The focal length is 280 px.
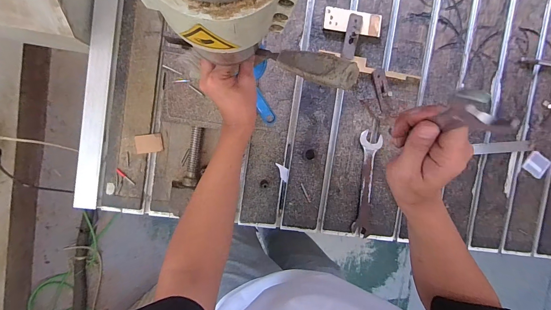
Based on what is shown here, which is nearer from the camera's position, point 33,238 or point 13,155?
point 13,155

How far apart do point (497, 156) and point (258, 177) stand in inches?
24.30

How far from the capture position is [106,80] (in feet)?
1.99

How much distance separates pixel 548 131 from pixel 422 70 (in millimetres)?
383

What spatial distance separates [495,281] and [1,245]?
265.5 cm

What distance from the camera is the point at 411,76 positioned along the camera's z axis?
0.68 meters

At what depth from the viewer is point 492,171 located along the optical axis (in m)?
0.73

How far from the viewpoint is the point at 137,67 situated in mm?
605

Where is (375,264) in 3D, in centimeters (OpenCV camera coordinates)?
(53.9, 59.2, 153.2)

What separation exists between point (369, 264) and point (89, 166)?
1.41 meters

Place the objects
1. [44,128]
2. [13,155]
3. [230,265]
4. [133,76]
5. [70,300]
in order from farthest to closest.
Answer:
[70,300] > [44,128] > [13,155] > [230,265] > [133,76]

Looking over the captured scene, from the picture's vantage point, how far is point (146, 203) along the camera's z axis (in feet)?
2.08

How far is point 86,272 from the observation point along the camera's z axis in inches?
53.17

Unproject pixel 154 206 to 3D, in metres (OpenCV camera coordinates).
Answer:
(-0.270, 0.114, 0.634)

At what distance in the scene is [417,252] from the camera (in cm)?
38.1

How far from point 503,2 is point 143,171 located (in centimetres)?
94.6

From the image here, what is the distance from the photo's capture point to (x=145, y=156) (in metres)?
0.62

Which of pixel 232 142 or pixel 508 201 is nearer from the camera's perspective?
pixel 232 142

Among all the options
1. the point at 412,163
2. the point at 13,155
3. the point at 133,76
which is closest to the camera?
the point at 412,163

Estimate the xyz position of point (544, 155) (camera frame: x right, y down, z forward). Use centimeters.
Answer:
(69.6, 0.2, 73.5)

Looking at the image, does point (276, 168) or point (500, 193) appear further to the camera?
point (500, 193)

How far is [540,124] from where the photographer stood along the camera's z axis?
730 millimetres

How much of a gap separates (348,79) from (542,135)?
76.4 cm
